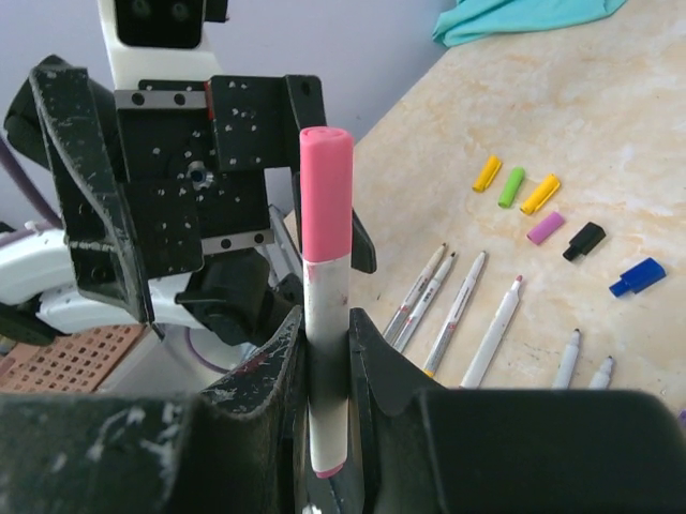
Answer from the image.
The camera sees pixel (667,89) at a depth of 357 millimetres.
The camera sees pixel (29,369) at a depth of 727 millimetres.
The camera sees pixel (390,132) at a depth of 617 millimetres.
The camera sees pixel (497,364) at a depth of 329 millimetres.
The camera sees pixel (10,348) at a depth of 691 millimetres.
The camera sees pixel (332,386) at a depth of 118 millimetres.
